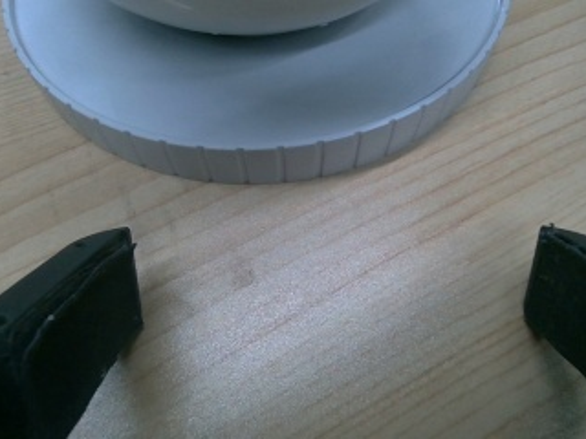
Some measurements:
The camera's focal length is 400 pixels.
Q1. What's the depth of pixel [533, 59] in this frame? Report lengths in inches. A rough figure will do. Write numbers in words.
A1. six inches

Q2. Given pixel [568, 158] and pixel [118, 350], return the one closer to the camera.
A2. pixel [118, 350]

Q3. Pixel [266, 383] is how far from the camera? Report lengths in inches. A rough figure will do. Write numbers in words.
A3. four inches

Q4. How far into the scene is pixel [178, 331], counting from the camera? Report lengths in inches. A rough figure will do. Write numbers in words.
A4. four inches

Q5. Estimate the camera's range to pixel [253, 127]. Report lengths in inches. A rough figure will do. Write numbers in words.
A5. four inches

Q6. Less than 6.5 inches from the camera: is that where pixel [491, 370] is? True or false?
A6. true

Q7. How far is pixel [178, 331] from pixel [266, 383]? Report lengths in inches. A rough figure will do. Write numbers in words.
A7. one inch

